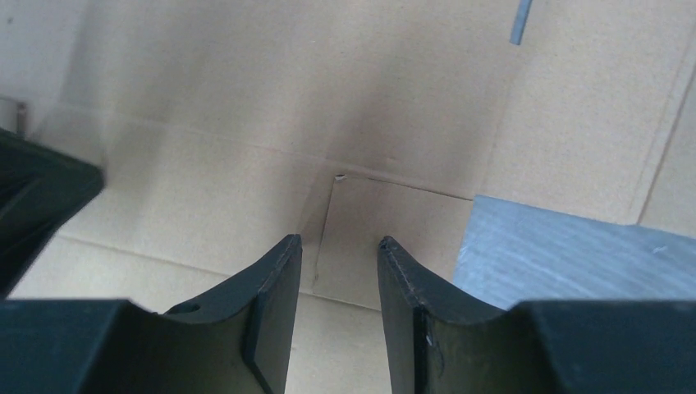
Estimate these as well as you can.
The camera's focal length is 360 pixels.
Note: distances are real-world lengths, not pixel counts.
- What's the distance between the spot at column 116, row 352 and the spot at column 336, row 194?
- 11.5 cm.
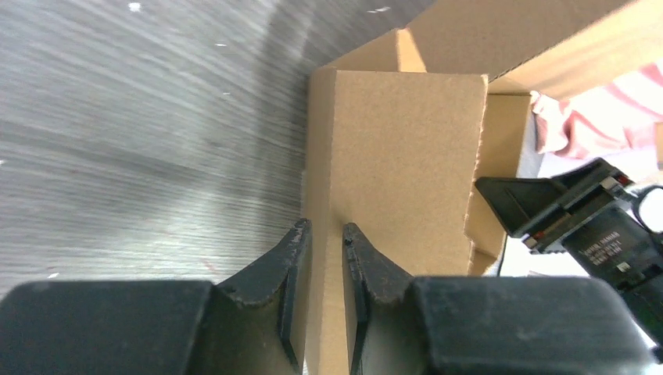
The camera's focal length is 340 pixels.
- What's the distance between the spot at column 568, row 245 and the spot at column 58, row 162?
- 36.4 cm.
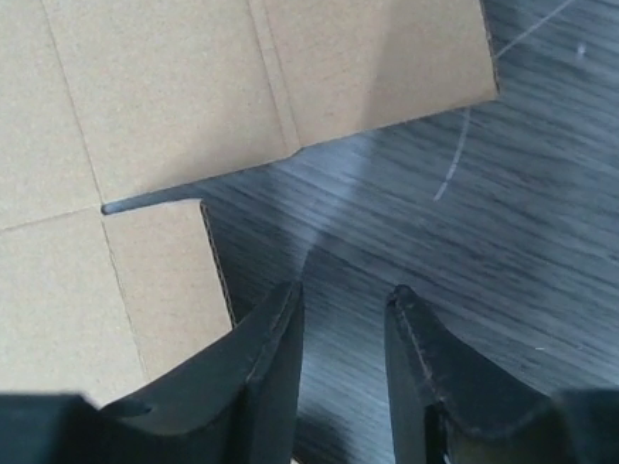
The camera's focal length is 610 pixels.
- What's the distance between the spot at column 242, row 178 and the spot at column 608, row 139?
- 8.7 cm.
